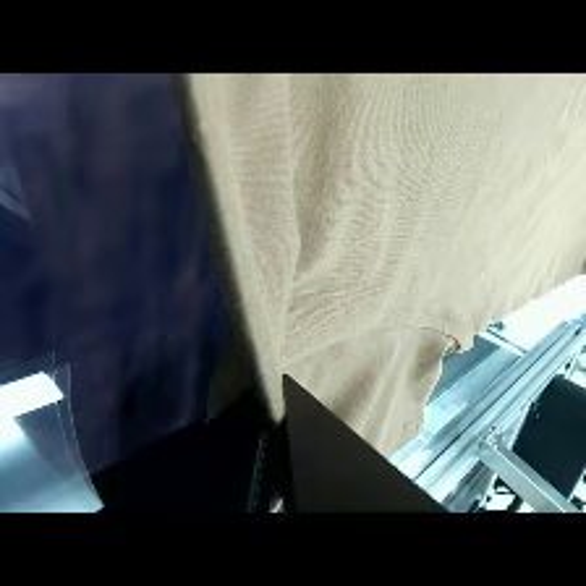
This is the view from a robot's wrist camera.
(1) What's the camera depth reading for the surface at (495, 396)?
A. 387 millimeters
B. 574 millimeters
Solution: B
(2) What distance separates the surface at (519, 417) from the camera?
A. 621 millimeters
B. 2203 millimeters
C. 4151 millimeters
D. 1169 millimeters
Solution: A
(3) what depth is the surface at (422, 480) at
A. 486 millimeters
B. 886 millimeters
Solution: A
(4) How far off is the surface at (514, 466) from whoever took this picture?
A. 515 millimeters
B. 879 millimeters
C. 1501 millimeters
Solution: A
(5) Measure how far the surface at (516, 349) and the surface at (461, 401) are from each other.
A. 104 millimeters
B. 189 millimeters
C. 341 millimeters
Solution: A
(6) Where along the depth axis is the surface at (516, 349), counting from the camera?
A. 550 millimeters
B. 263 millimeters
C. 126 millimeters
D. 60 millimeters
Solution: A
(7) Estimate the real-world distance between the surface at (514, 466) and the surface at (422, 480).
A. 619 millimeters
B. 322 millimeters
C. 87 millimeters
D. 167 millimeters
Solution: C
